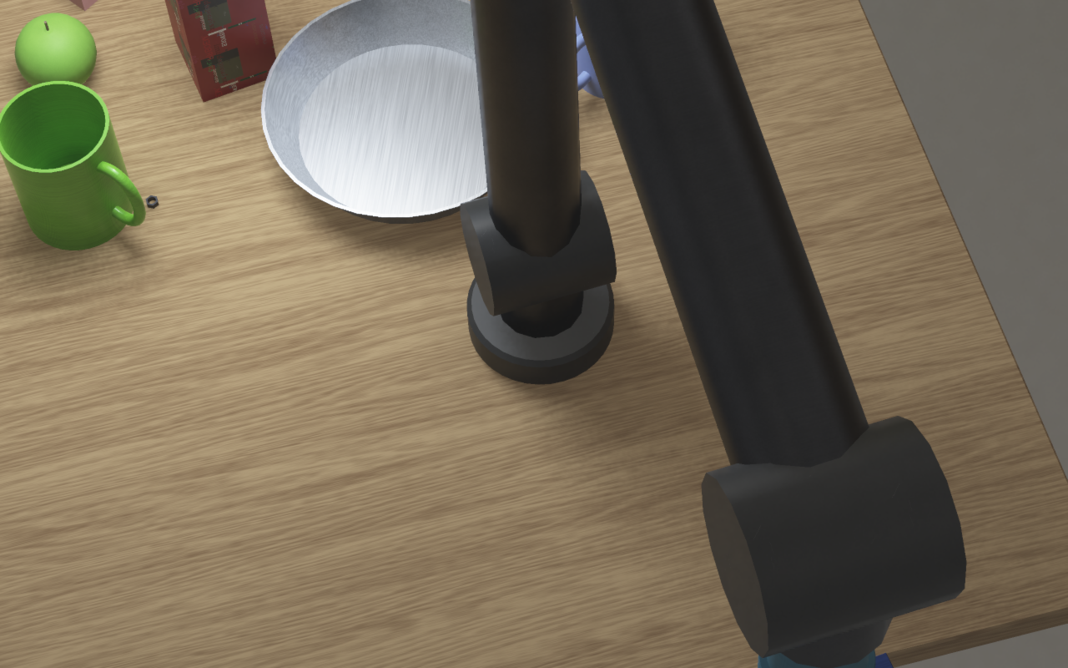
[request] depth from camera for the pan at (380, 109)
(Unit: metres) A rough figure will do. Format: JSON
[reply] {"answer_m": 1.9}
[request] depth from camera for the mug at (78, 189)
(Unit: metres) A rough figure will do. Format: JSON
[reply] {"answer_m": 1.8}
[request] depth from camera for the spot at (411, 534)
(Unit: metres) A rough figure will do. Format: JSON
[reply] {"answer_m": 1.7}
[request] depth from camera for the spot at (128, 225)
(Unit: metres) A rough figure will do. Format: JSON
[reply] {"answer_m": 1.8}
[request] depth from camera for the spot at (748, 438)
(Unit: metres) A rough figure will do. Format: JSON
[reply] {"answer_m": 1.0}
